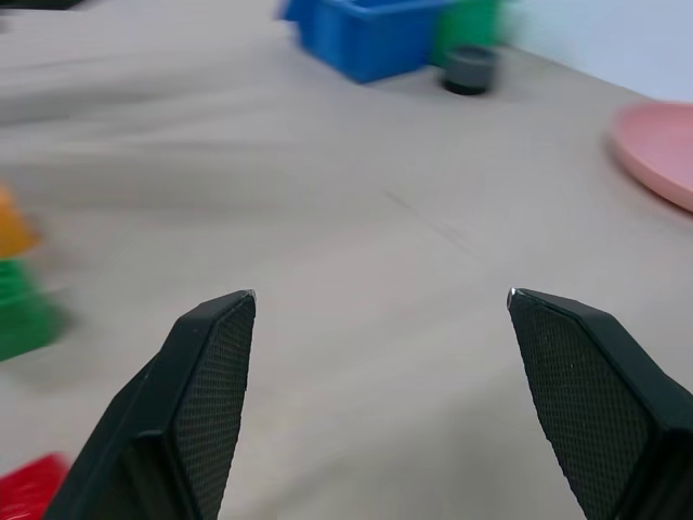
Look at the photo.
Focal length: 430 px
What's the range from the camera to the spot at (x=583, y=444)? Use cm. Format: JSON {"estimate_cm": 7}
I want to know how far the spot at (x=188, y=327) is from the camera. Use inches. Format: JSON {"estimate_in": 3}
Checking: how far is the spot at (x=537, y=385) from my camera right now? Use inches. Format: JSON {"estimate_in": 4}
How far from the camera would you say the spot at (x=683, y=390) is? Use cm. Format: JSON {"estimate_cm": 6}
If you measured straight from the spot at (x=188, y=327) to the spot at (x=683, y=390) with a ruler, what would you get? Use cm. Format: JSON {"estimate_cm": 8}
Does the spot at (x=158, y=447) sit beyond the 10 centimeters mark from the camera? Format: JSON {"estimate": false}
